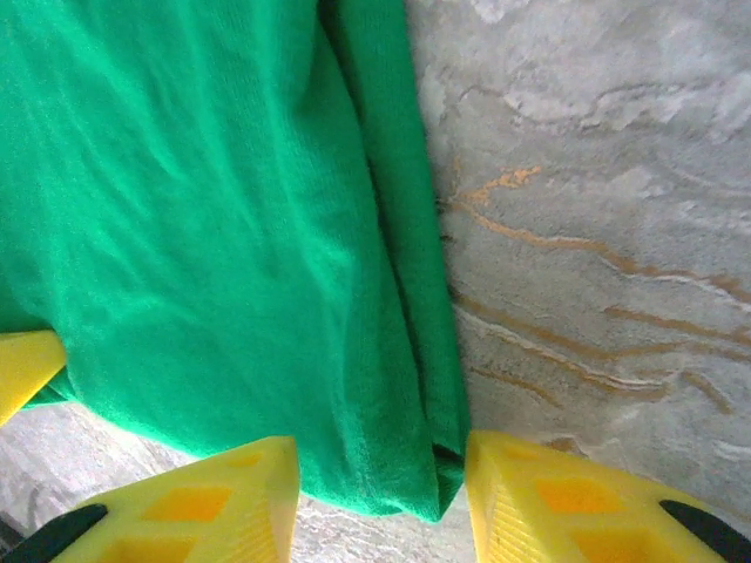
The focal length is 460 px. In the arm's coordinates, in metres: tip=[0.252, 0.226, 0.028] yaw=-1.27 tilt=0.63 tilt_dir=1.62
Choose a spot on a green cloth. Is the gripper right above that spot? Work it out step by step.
Green cloth: pixel (220, 225)
Spot straight below the gripper: (382, 455)
Gap right in the picture ~ -0.051 m
Gap up in the picture ~ 0.042 m
Picture right, in the arm's axes = (cos(yaw), sin(yaw)) = (cos(-1.27), sin(-1.27)) = (0.296, -0.955)
Picture up, in the arm's axes = (-sin(yaw), cos(yaw)) = (0.955, 0.296)
Move = gap right * picture right + gap up * picture up = -0.051 * (0.296, -0.955) + 0.042 * (0.955, 0.296) = (0.025, 0.061) m
Target = tip + move = (0.252, 0.226) + (0.025, 0.061) = (0.277, 0.287) m
Length of the move = sqrt(0.025**2 + 0.061**2) = 0.066 m
Lined up (within 0.02 m)? 0.066 >= 0.02, so no
